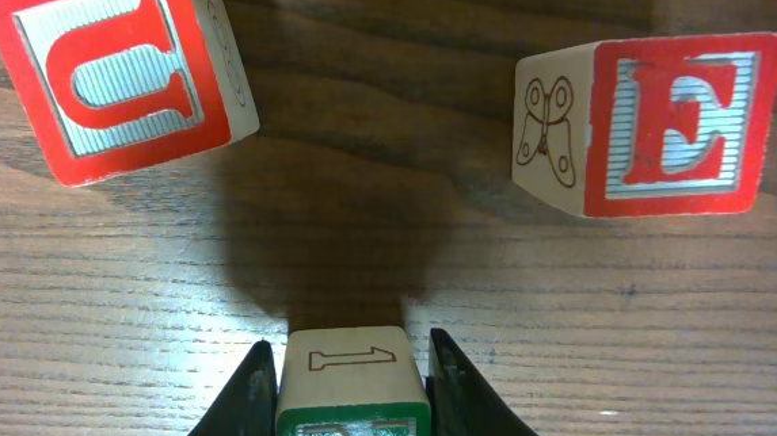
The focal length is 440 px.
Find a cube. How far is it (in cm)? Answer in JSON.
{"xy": [643, 111], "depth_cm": 7.0}
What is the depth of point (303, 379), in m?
0.088
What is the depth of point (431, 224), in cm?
10.5
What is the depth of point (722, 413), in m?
0.120
